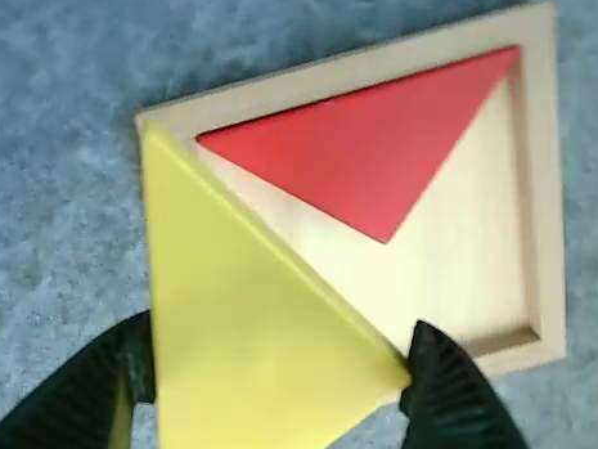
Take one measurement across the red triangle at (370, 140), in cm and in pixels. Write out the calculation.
Physical size ≈ 4.5 cm
Endpoints: (356, 90), (396, 229)
Size in pixels = √((396 - 356)² + (229 - 90)²) = 145 px
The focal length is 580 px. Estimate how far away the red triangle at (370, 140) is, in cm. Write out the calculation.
Distance = focal length · physical size / size in pixels = 580 · 4.5 / 145 = 18.0 cm
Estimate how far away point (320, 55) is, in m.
0.168
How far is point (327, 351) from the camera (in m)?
0.110
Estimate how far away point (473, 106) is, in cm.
16.6
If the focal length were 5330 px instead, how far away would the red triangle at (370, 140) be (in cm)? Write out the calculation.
Distance = focal length · physical size / size in pixels = 5330 · 4.5 / 145 = 165.4 cm
